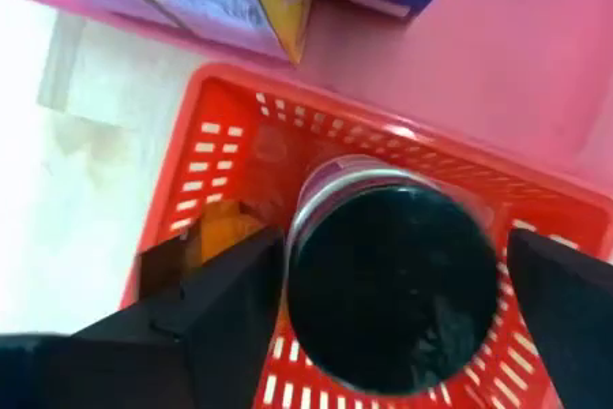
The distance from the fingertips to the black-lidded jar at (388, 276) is 0.023 meters.
